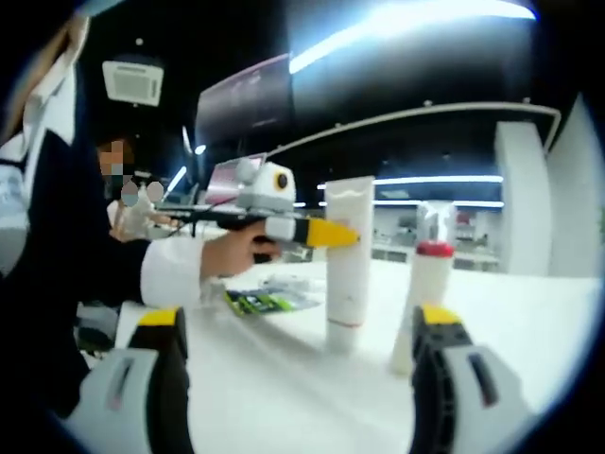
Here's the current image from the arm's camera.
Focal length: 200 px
How far does the camera sit from the point at 335,281, in millimetres? Return JSON. -> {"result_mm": 192}
What's the distance between the point at 458,256 and the point at 335,281, in millimetres? Return JSON. -> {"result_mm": 2711}
In terms of depth, which comes first from the camera: the point at 290,65 or the point at 458,256? Return JSON. -> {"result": "point at 290,65"}
is the point at 438,141 more distant from the lens than the point at 255,198
Return JSON. -> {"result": true}
How far into the scene is the point at 376,146, counting from the camera, in millimetres? Return JSON. -> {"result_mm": 3650}
please estimate depth for the point at 281,171
(in millimetres) Return JSON. -> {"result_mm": 273}
Distance from the point at 290,65 to the point at 438,141, in millimetres? Return JSON. -> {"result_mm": 3497}
